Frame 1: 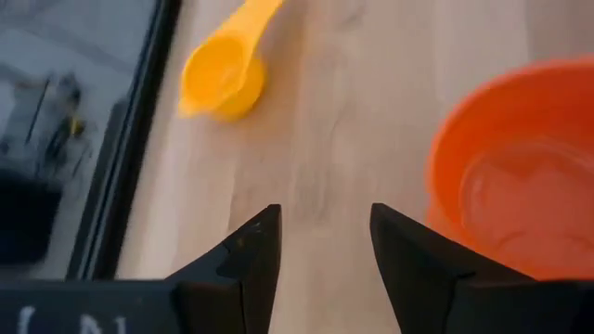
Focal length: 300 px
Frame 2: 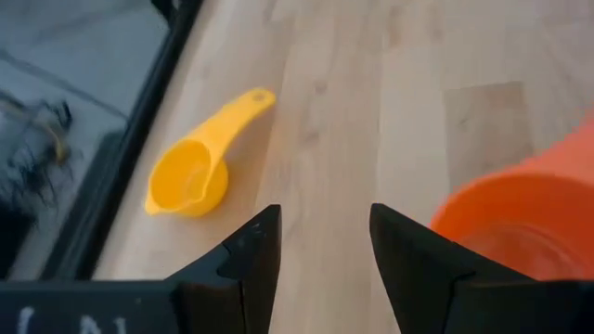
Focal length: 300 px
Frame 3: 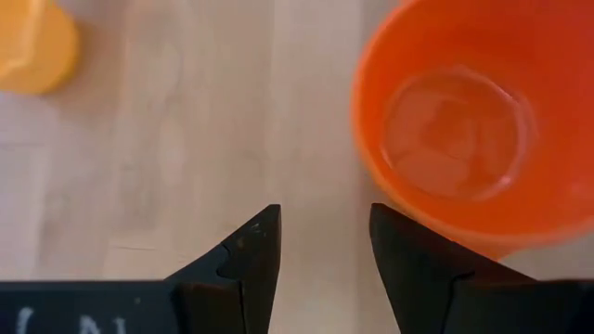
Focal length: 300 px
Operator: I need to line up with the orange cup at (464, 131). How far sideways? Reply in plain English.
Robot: 2.5 in right, roughly.
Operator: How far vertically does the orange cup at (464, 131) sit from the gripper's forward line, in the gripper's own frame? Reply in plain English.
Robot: The orange cup at (464, 131) is 1.0 in up.
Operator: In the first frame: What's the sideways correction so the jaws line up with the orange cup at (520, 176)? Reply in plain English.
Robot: That's 3.8 in right.
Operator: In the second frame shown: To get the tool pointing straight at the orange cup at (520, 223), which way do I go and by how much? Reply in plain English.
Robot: About 4.4 in right and 1.1 in down.
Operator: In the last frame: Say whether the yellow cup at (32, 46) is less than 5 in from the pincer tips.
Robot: No.
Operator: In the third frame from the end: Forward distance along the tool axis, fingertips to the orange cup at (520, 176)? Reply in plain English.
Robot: Close to 1.5 in.
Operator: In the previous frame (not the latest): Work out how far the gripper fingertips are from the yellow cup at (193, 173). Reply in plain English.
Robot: Looks like 7.1 in.
